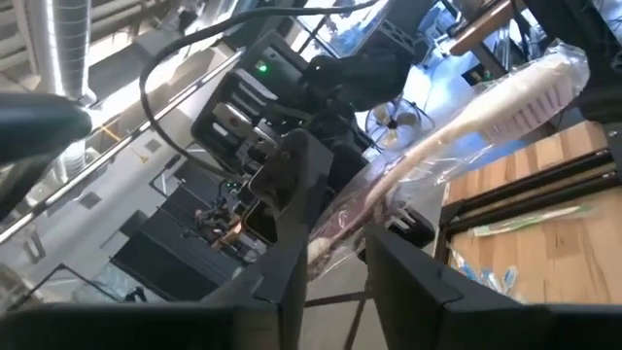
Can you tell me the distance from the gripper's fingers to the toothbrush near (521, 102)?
approximately 6.9 centimetres
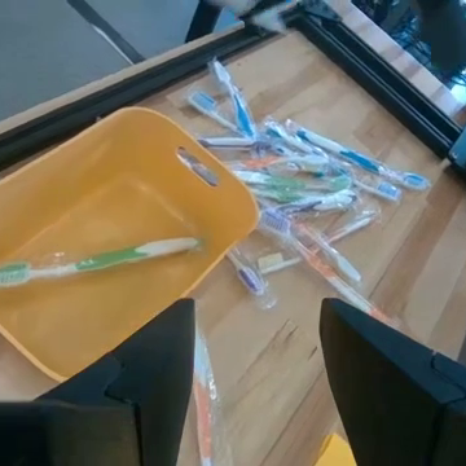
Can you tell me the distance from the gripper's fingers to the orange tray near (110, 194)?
approximately 30.6 centimetres
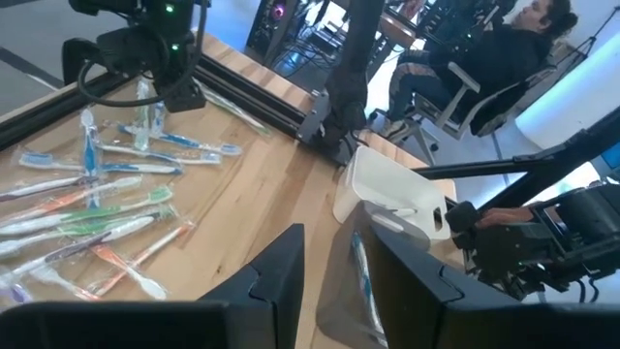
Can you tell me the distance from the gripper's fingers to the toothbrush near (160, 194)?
approximately 38.6 centimetres
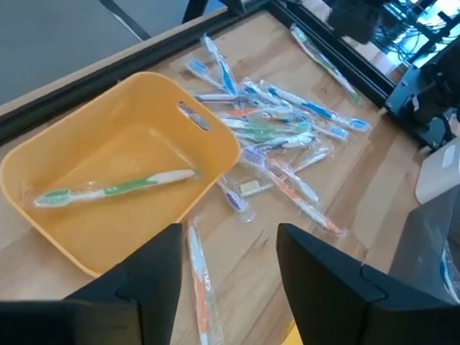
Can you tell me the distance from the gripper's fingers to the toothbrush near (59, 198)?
approximately 24.4 centimetres
